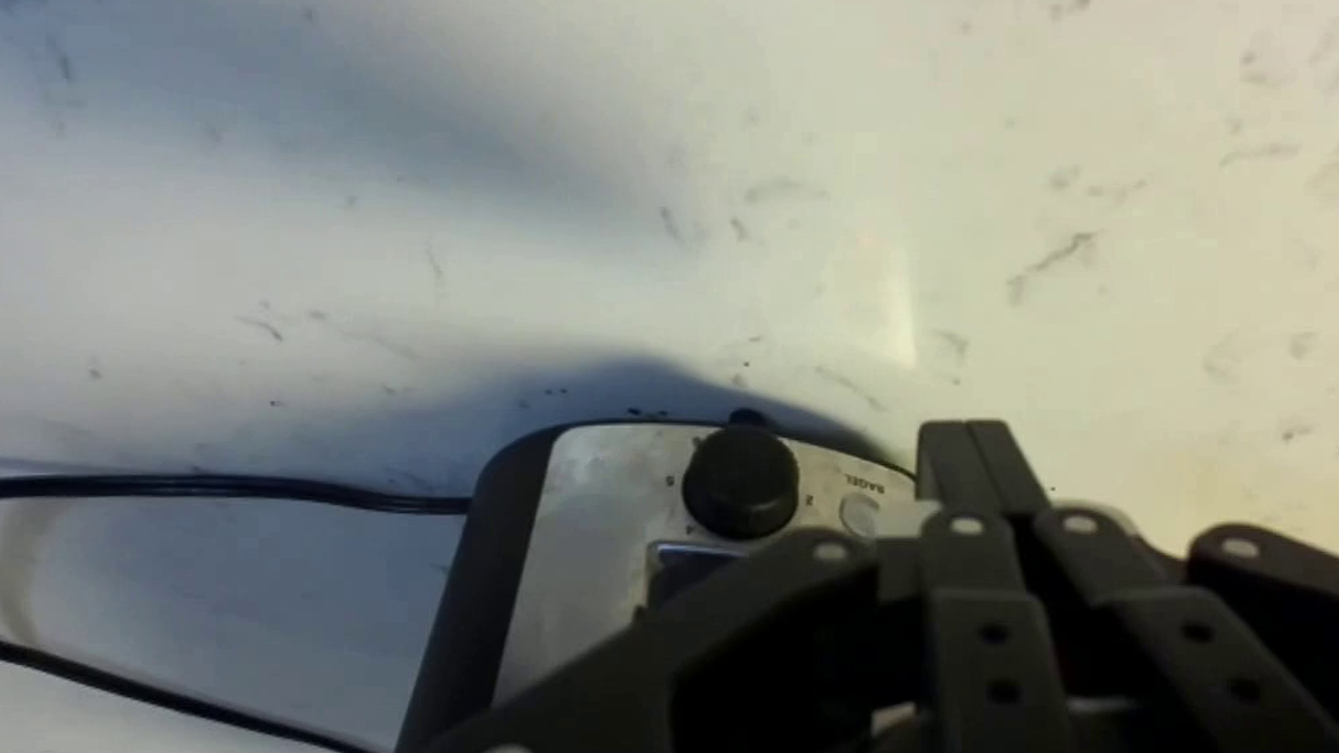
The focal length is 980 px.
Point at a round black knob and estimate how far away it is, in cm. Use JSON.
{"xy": [741, 473], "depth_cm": 22.9}
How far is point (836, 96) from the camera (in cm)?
20.8
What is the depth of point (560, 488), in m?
0.237
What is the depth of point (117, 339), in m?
0.275
